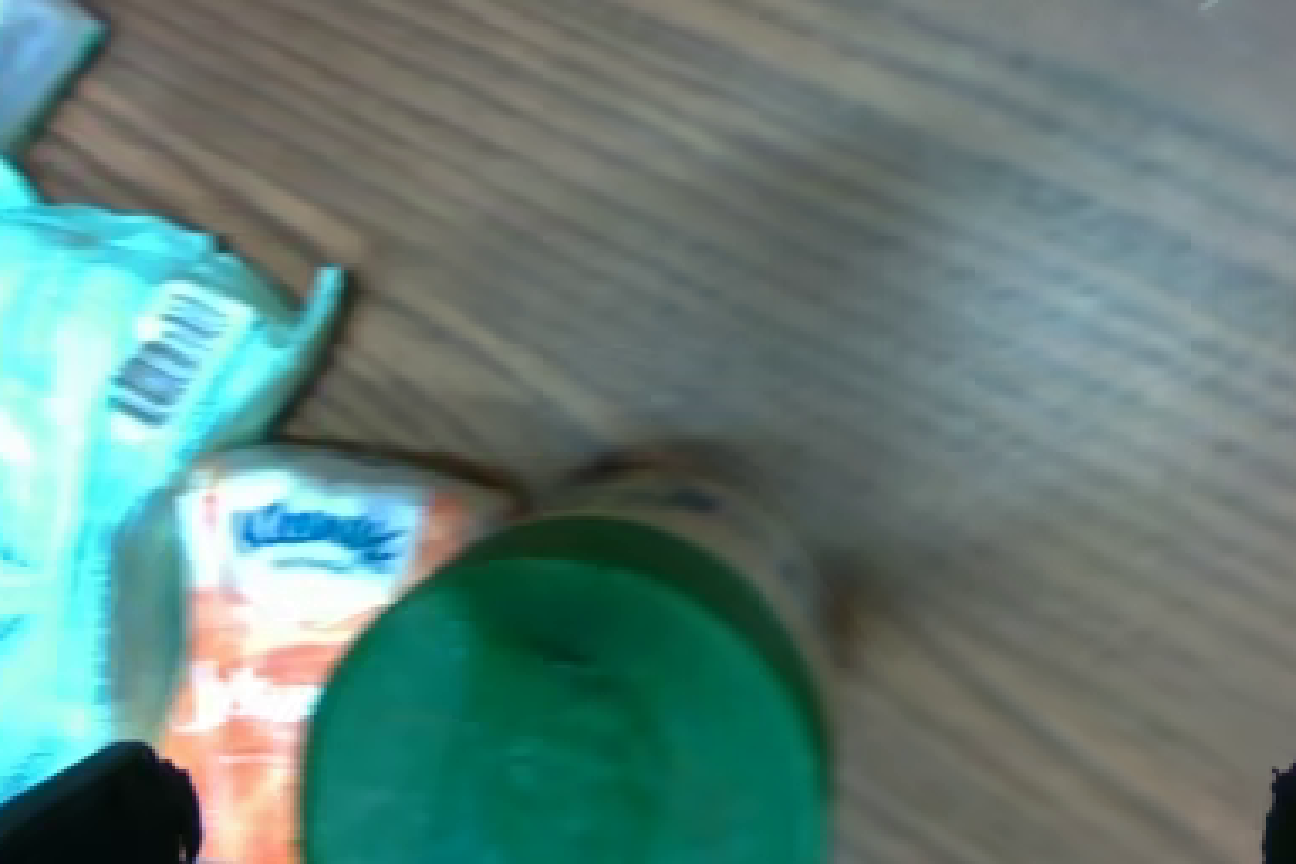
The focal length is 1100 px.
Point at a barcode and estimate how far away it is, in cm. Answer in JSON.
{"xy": [194, 322], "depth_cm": 19.0}
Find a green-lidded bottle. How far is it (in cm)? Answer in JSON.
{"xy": [568, 764], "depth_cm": 12.8}
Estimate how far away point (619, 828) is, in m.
0.128
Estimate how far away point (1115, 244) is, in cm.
20.2
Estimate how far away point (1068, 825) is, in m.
0.209
